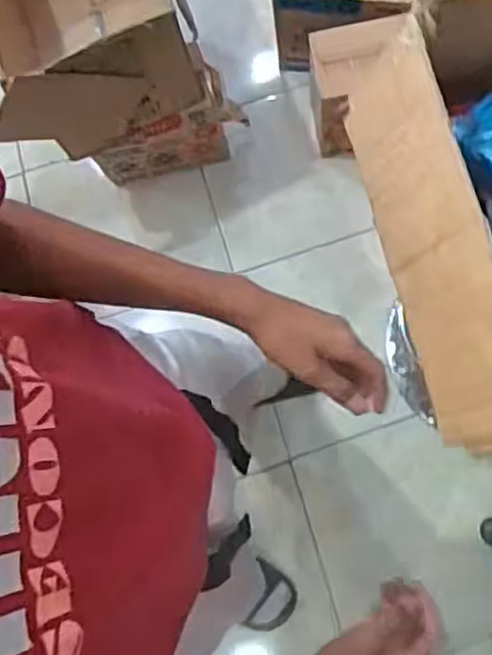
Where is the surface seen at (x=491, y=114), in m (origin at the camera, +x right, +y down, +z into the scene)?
(0.260, -0.224, 0.687)

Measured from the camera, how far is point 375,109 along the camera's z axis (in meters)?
0.653

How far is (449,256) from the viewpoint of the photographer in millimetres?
597

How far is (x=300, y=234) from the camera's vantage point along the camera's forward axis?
150.6cm

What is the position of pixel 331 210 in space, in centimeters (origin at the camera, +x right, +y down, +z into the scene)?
(19.0, -26.0, 149.3)

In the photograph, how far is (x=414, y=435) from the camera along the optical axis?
4.535 feet

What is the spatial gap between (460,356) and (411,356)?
789mm

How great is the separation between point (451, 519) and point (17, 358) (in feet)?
3.985

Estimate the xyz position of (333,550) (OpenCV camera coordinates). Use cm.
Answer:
(17.6, 42.1, 144.7)

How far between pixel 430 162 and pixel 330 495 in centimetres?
97.5

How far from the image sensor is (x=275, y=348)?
56.5 cm

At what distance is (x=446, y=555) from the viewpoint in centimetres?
137.2

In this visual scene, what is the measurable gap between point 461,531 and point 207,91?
95.7 cm

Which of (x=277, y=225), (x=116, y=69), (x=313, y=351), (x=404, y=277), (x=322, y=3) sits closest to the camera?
(x=313, y=351)

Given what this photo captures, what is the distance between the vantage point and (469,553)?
4.447ft

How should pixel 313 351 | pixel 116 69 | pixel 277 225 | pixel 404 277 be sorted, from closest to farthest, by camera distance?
pixel 313 351 < pixel 404 277 < pixel 116 69 < pixel 277 225

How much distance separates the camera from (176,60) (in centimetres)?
111.2

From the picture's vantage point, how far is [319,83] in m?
1.299

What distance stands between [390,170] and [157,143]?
83.1cm

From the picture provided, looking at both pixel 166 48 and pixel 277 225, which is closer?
pixel 166 48

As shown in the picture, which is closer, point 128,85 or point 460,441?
point 460,441

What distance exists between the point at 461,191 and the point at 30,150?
3.173ft

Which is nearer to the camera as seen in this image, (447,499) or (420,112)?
(420,112)
